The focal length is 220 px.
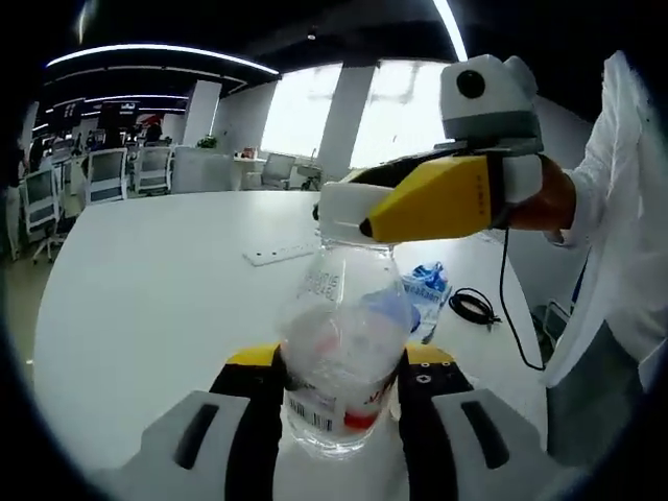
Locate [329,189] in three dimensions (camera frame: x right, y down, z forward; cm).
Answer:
(-0.4, -2.2, 7.9)

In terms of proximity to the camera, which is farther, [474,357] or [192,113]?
[192,113]

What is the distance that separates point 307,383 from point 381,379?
32 mm

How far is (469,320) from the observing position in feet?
1.21

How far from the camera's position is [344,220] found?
0.259 ft

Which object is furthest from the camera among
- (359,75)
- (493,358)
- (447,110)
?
(359,75)

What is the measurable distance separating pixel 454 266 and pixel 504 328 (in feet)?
1.02

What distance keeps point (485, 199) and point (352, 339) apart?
0.07 meters

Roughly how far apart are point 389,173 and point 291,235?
1.577ft

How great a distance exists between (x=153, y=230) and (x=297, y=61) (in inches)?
171.79

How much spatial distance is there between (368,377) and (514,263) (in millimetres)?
2734

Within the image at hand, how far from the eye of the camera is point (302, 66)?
308.9 centimetres

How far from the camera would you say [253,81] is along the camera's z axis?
3912 mm

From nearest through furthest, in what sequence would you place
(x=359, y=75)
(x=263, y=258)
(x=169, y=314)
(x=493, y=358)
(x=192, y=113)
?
(x=169, y=314) → (x=493, y=358) → (x=263, y=258) → (x=359, y=75) → (x=192, y=113)

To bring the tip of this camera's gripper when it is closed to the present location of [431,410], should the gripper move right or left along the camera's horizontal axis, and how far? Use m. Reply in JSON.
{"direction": "right", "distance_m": 0.033}

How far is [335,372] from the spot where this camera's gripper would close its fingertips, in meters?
0.05

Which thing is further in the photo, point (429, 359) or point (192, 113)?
point (192, 113)

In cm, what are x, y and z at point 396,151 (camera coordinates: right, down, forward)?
(71.5, -124.6, 259.2)

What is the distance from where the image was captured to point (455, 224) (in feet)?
0.21

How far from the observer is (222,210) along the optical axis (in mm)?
620

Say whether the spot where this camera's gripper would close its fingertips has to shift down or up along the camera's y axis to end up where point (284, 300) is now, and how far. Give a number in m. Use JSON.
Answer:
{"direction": "down", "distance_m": 0.027}

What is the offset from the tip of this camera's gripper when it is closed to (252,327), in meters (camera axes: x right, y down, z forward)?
(-0.109, 0.049, 0.125)

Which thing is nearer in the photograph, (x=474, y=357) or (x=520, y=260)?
(x=474, y=357)

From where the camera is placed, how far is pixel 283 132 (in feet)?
12.07

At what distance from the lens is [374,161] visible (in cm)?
279.1

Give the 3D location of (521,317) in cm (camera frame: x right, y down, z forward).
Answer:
(47.5, 18.3, 41.1)

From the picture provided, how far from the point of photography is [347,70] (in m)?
2.65
